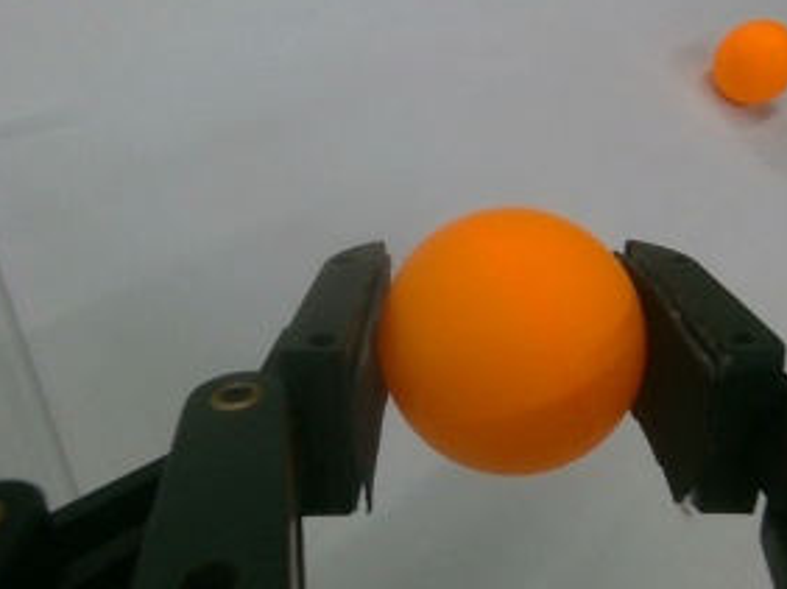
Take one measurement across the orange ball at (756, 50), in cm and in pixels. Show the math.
Actual size ≈ 3.8 cm
Edges: (756, 20), (756, 101)
Size in pixels = 101 − 20 = 81 px
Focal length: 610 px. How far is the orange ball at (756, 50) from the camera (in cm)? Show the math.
Depth = focal length × actual size ÷ size in pixels = 610 × 3.8 ÷ 81 = 28.6 cm
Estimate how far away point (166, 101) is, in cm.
23.5
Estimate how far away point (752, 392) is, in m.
0.064
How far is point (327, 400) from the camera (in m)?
0.070
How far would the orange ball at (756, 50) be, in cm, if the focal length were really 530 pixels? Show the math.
Depth = focal length × actual size ÷ size in pixels = 530 × 3.8 ÷ 81 = 24.9 cm
